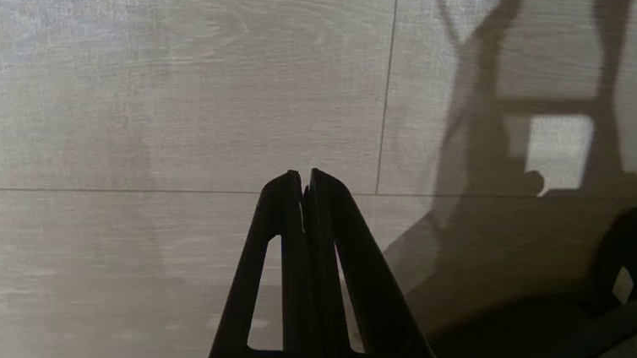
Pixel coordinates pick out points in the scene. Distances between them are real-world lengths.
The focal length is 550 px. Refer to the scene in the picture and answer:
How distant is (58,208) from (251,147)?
0.18m

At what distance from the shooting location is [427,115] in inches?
18.75

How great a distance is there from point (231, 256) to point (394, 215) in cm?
15.4

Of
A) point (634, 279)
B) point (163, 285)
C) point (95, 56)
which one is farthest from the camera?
point (163, 285)

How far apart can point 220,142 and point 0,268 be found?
25.0cm

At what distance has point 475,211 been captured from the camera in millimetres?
511

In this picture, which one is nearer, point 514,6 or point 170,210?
point 514,6

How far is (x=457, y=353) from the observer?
51.1cm

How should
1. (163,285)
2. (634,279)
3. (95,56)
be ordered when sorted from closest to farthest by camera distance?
(95,56)
(634,279)
(163,285)

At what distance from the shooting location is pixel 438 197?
50.4 centimetres

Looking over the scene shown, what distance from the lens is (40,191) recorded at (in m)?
0.47

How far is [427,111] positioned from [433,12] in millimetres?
79

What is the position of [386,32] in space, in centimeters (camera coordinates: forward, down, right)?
(44.9, -11.5, 5.2)

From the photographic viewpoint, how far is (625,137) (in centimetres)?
49.8

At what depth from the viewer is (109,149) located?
46.2 centimetres

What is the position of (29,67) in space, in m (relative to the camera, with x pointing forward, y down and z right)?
(0.432, -0.091, -0.236)

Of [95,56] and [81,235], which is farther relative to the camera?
[81,235]

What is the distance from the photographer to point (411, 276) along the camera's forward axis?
0.53 m

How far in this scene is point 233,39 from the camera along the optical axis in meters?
0.44

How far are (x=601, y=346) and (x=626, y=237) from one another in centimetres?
17.4

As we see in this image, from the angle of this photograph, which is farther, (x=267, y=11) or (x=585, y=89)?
(x=585, y=89)

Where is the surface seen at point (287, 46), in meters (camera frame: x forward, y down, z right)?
(0.446, -0.106, -0.026)

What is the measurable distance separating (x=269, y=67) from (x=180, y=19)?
3.12 inches
